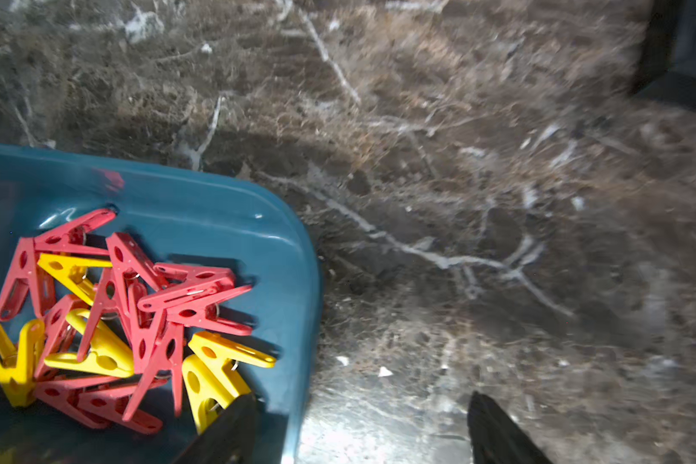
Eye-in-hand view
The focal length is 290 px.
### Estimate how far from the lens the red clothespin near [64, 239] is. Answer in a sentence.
That's 202 millimeters.

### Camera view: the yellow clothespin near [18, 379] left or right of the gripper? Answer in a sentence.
I'd say left.

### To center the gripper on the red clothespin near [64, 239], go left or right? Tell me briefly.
Left.

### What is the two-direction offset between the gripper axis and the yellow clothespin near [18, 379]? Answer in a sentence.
Shift 224 millimeters to the left and 71 millimeters down.

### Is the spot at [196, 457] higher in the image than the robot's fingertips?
No.

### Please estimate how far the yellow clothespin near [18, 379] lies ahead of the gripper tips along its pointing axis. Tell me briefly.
About 66 millimeters.

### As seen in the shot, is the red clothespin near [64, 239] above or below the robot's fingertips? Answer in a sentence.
In the shot, the red clothespin near [64, 239] is above the robot's fingertips.

